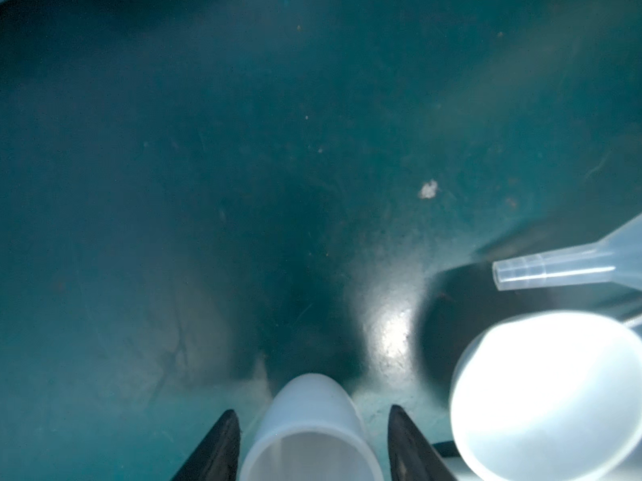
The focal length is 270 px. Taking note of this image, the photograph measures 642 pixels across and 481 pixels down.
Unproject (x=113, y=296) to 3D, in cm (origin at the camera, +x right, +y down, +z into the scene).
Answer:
(-8.2, 2.1, 10.3)

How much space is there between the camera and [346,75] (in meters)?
0.093

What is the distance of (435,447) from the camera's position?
116mm

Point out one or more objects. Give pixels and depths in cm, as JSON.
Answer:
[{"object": "white mortar", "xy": [551, 395], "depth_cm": 9.8}]

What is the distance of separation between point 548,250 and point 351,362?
3.33 inches

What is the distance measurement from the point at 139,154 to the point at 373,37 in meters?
0.087

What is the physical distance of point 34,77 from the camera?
90 millimetres

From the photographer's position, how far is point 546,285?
10.1 cm

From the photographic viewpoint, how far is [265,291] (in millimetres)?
104

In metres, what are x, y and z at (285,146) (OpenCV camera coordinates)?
(-0.013, -0.030, 0.096)

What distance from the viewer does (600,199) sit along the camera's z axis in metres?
0.101

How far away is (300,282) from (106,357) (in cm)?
8.7

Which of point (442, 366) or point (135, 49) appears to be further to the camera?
point (442, 366)

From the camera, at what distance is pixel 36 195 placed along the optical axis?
9.6cm

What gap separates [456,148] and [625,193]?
2.48 inches

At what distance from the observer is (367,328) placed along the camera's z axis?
0.351 feet
